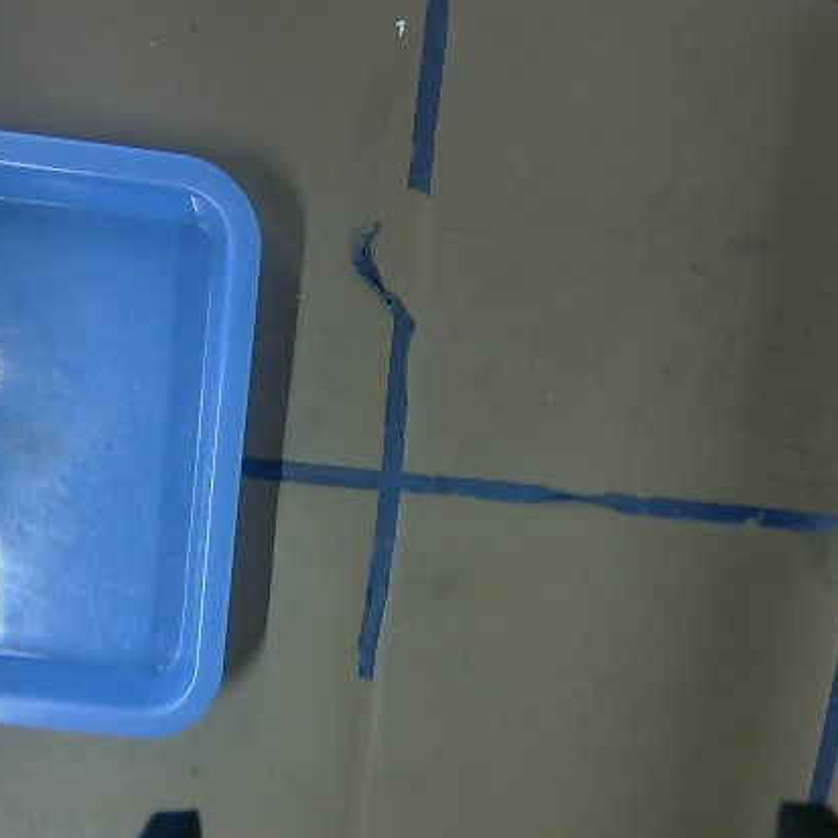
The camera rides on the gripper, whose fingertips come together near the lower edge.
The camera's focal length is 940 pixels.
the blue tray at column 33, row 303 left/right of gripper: Left
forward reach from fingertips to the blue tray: 283 mm
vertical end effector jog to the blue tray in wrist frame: Up: 117 mm
